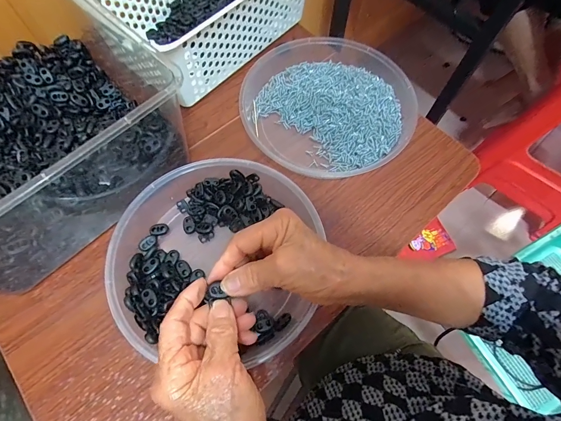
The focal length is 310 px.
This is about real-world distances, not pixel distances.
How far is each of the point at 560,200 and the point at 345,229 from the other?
88.2 centimetres

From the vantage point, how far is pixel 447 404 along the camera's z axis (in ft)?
0.828

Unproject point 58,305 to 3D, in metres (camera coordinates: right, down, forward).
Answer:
(-0.248, 0.106, 0.349)

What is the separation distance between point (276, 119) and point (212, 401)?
0.361 m

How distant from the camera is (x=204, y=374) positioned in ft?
0.688

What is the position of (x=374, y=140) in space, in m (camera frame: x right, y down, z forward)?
(0.126, -0.094, 0.420)

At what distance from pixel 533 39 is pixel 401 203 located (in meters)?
0.748

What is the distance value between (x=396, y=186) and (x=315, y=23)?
772mm

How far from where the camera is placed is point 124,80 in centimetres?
46.6

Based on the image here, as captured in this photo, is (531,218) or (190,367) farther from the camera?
(531,218)

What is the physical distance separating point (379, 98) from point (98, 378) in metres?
0.482

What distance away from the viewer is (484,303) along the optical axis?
267mm

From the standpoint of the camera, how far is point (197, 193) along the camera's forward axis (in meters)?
0.388

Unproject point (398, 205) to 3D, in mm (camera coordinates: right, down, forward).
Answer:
(153, -7, 403)

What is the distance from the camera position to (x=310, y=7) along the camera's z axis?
36.56 inches

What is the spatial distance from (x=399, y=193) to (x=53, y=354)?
0.440 m

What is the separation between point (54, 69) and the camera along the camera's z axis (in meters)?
0.437

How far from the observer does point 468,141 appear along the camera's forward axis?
51.18 inches

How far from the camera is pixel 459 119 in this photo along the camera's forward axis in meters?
1.272

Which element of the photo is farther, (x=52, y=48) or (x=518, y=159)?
(x=518, y=159)

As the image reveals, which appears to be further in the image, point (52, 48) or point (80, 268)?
point (52, 48)

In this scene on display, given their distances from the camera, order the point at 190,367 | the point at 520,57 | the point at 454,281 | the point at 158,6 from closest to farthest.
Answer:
the point at 190,367
the point at 454,281
the point at 158,6
the point at 520,57

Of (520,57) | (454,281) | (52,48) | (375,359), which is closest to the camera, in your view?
(454,281)
